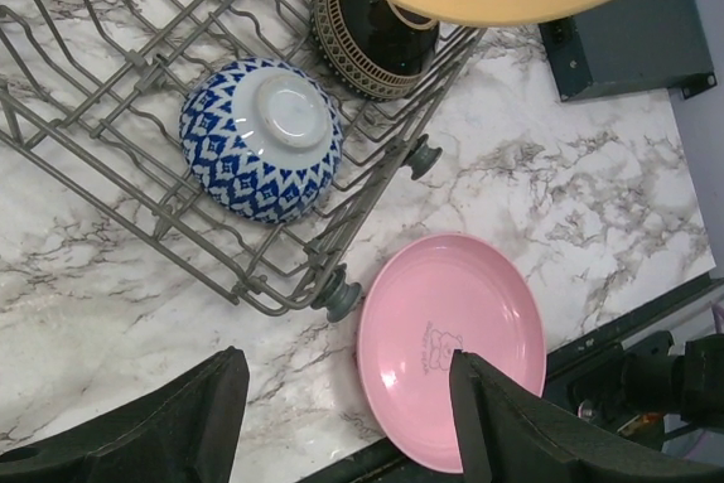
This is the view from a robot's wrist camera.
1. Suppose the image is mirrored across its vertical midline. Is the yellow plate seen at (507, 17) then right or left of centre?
Left
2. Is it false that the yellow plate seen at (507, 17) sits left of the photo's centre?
Yes
